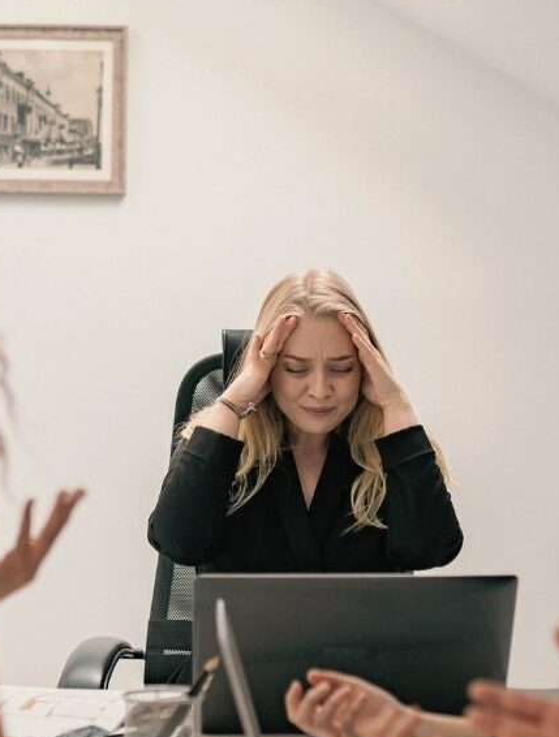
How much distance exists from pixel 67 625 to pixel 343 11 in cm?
170

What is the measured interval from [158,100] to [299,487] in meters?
1.32

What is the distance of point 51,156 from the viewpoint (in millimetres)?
3056

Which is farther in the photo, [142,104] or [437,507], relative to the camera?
[142,104]

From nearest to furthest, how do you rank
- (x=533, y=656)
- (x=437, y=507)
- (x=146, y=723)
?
1. (x=146, y=723)
2. (x=437, y=507)
3. (x=533, y=656)

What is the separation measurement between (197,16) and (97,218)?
0.57 metres

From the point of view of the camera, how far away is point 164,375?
9.98ft

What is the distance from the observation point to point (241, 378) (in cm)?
214

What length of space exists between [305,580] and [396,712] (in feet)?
0.77

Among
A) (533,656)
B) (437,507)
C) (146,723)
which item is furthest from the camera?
(533,656)

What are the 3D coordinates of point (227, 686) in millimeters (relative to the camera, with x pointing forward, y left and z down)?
(1473, 65, 395)

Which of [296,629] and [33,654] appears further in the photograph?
[33,654]

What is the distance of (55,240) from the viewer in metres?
3.05

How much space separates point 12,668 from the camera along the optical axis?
3.00 meters

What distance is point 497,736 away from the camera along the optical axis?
2.69 feet

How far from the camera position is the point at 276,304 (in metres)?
2.21

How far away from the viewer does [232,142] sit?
3.07 meters

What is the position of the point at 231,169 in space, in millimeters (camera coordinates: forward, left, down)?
(3066, 122, -503)

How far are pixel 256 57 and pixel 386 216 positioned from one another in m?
0.52

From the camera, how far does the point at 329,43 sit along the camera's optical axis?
3076 mm

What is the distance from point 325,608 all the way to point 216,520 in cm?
68

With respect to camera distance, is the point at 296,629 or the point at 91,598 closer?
the point at 296,629

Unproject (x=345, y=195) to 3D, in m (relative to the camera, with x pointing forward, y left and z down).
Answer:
(3.07, -0.17, -0.44)
